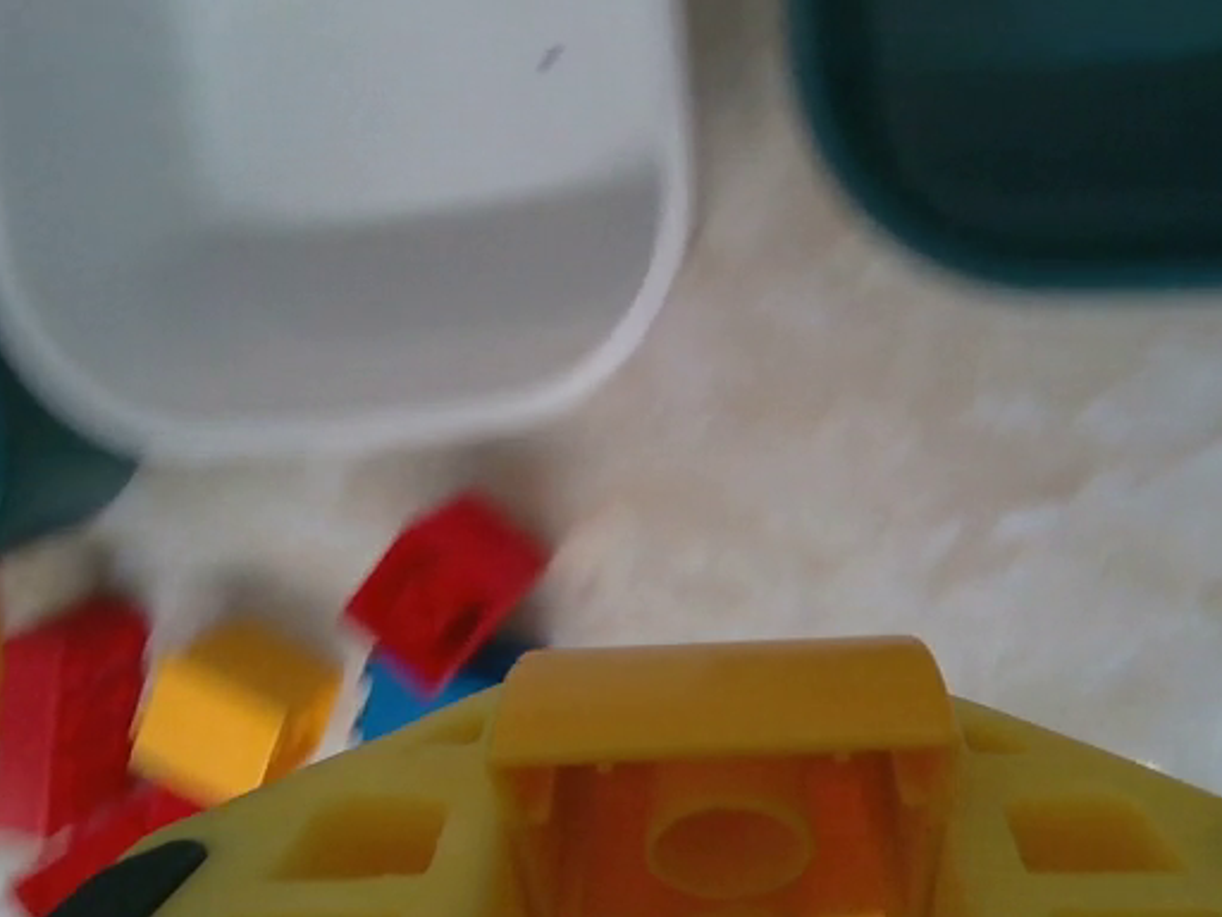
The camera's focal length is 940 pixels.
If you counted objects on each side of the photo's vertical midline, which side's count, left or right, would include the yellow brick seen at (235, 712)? left
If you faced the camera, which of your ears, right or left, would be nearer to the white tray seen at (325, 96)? right
